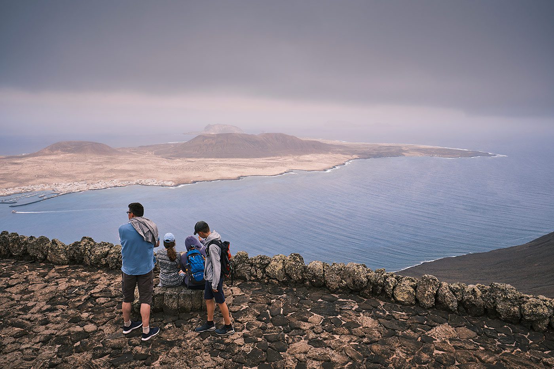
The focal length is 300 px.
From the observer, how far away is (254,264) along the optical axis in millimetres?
7266

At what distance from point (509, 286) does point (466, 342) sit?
1675 millimetres

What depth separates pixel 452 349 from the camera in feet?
15.8

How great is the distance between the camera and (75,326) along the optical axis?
5.36 metres

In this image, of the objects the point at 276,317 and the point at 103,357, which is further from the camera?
the point at 276,317

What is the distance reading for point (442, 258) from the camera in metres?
34.3

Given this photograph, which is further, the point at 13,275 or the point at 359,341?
the point at 13,275

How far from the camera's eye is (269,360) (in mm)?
4637

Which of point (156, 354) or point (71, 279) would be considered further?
point (71, 279)

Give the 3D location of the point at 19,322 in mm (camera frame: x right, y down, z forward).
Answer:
(-4667, 2500, 5461)

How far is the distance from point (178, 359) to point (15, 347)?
8.77 ft

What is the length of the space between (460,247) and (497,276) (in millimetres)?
18451

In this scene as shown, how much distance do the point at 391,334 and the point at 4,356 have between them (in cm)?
615

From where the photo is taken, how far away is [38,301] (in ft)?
20.2

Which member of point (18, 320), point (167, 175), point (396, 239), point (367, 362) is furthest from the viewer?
point (167, 175)

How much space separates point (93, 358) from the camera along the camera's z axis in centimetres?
457

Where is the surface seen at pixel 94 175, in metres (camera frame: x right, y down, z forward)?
(-40.70, -2.03, 67.38)

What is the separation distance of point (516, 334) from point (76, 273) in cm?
936

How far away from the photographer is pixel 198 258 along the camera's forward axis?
527 cm

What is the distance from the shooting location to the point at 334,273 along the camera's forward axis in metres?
6.68

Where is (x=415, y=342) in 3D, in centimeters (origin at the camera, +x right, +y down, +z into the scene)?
(228, 261, 498)

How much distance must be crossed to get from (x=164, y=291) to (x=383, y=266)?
30923mm

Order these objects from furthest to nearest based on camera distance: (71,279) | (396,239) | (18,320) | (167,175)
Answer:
1. (167,175)
2. (396,239)
3. (71,279)
4. (18,320)
